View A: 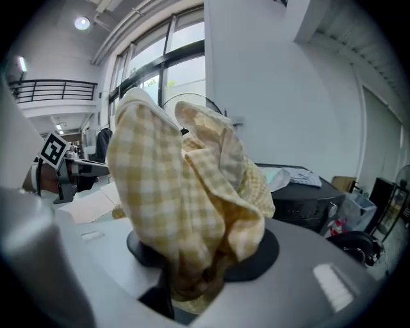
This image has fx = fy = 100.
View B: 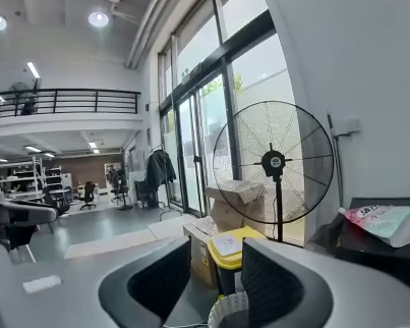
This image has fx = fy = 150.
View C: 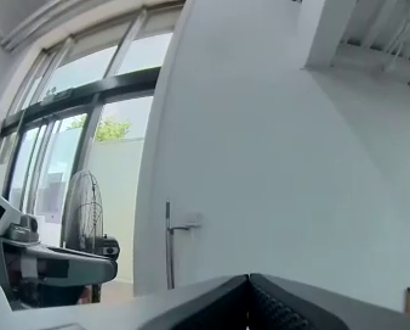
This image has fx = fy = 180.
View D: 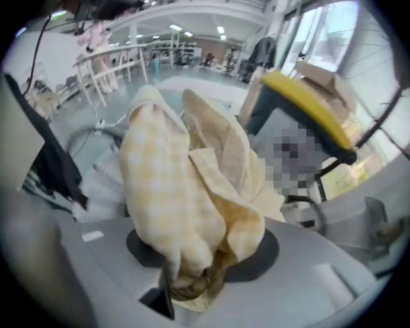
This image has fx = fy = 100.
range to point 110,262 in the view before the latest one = 19.0 centimetres
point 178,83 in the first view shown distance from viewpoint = 139.6 centimetres
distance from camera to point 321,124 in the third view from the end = 88.7 centimetres
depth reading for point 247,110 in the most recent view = 69.3 centimetres
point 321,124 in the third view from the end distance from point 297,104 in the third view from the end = 24.6 centimetres
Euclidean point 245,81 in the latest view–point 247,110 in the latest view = 320.5 centimetres
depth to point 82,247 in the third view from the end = 186.3 centimetres
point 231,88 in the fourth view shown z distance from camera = 174.1 centimetres
